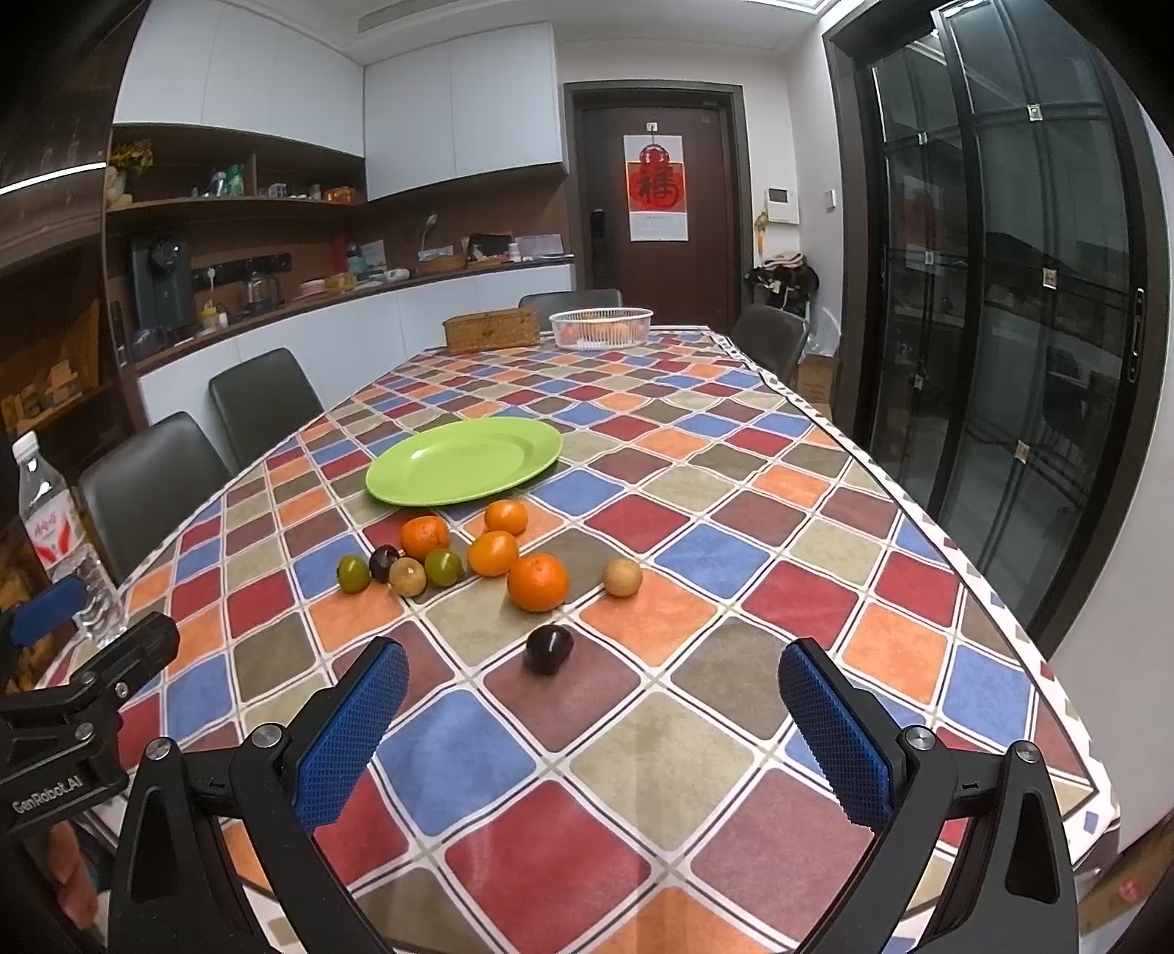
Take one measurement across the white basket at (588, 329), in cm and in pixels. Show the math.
Real span ~ 23.5 cm
Opposite edges: (553, 331), (650, 325)
Apparent span = sqrt((650 - 553)**2 + (331 - 325)**2) = 97 px
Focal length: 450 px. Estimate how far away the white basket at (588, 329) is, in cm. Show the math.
Distance from the camera = focal length * real span / apparent span = 450 * 23.5 / 97 = 109.0 cm
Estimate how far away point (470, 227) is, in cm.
204.7
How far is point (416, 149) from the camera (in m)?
1.575
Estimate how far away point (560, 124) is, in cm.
155.5
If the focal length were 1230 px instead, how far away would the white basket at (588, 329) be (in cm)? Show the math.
Distance from the camera = focal length * real span / apparent span = 1230 * 23.5 / 97 = 298.0 cm
